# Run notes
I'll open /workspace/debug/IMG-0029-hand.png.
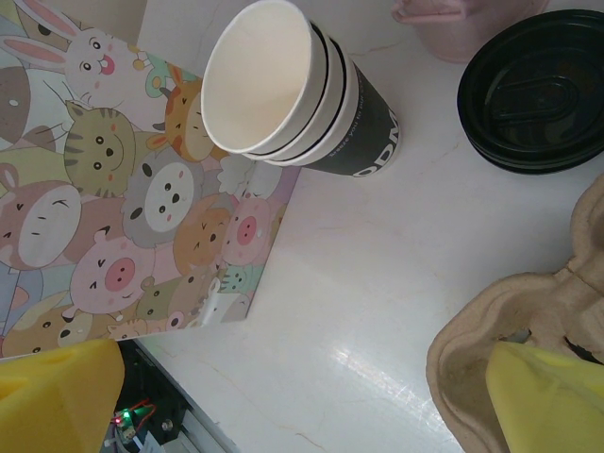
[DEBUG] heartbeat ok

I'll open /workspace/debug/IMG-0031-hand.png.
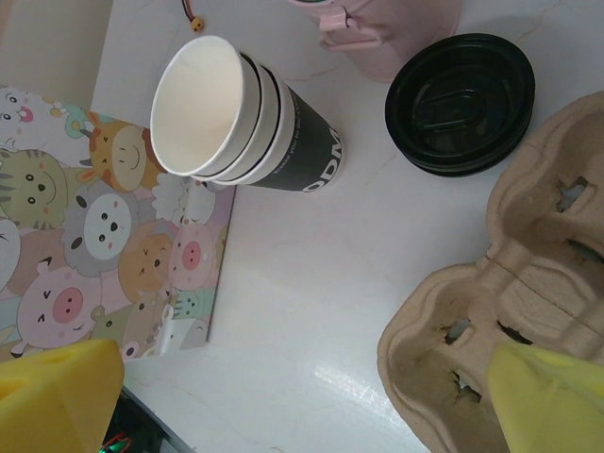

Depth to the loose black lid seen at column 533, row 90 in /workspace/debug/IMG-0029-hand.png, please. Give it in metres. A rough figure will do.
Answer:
0.23
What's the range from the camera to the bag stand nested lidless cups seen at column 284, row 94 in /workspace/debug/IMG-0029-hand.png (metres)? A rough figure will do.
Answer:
0.26
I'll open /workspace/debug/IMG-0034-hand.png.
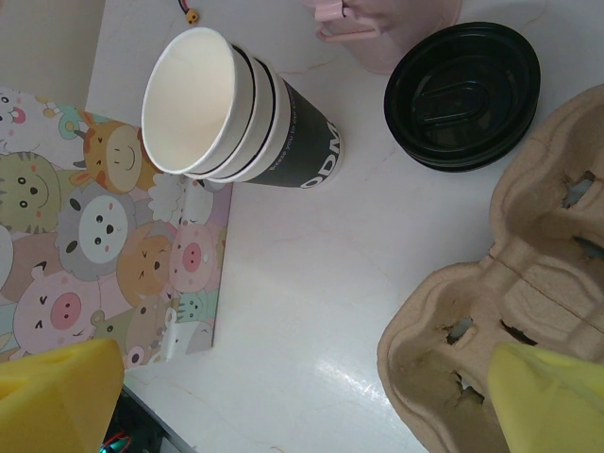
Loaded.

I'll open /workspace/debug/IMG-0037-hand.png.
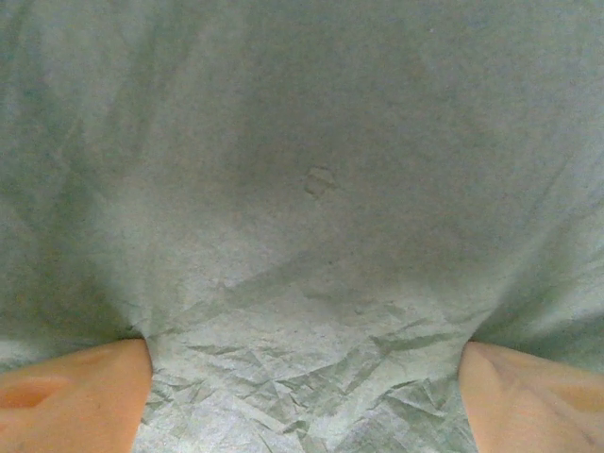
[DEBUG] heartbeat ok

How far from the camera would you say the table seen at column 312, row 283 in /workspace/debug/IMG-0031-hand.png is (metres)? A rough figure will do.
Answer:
0.34
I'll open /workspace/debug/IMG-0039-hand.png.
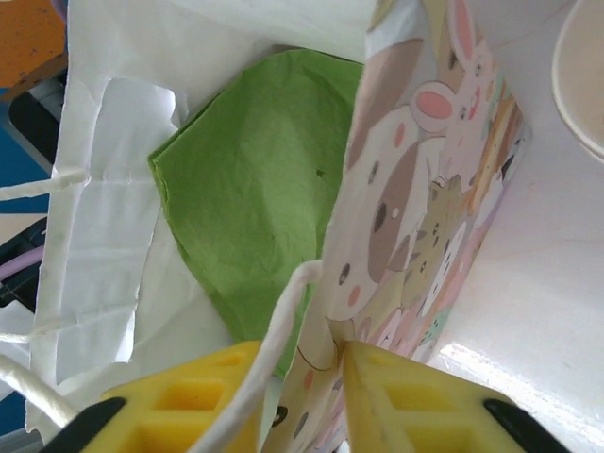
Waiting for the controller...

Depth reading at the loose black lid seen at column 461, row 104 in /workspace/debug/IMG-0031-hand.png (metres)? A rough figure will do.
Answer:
0.25
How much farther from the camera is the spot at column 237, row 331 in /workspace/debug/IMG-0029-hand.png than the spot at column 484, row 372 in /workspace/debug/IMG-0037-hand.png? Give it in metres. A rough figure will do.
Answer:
0.32
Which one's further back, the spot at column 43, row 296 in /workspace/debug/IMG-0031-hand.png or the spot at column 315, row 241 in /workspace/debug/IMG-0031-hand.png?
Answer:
spot at column 315, row 241 in /workspace/debug/IMG-0031-hand.png
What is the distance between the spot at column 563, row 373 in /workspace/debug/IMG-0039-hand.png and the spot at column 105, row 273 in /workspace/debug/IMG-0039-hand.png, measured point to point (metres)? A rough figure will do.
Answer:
0.31
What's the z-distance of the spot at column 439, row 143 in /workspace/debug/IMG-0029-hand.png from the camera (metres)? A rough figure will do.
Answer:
0.28
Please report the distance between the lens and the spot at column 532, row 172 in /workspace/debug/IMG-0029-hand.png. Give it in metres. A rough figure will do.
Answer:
0.22
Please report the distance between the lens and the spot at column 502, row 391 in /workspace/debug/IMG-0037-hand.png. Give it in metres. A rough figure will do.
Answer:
0.08
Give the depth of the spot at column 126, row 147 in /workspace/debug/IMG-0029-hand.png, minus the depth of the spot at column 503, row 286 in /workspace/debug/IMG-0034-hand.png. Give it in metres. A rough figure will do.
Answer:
0.03
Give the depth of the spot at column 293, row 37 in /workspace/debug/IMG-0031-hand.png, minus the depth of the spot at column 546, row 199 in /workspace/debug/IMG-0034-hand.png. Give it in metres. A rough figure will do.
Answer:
0.17
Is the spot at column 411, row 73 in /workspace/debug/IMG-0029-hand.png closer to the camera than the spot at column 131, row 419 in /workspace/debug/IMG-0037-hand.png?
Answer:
no
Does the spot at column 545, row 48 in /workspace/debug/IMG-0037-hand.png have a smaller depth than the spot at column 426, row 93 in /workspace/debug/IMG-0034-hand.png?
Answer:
yes
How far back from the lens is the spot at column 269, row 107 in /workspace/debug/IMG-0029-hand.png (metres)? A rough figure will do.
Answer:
0.26
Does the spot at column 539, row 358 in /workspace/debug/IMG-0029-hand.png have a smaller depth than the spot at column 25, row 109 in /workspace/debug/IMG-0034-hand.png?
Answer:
yes
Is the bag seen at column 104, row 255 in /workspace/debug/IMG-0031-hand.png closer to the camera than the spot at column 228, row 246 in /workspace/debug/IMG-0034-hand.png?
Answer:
yes
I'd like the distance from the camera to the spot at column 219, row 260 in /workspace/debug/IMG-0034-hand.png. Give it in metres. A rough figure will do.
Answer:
0.39
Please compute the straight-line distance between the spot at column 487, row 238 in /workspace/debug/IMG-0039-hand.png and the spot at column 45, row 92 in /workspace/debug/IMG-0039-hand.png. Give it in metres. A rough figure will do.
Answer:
0.31
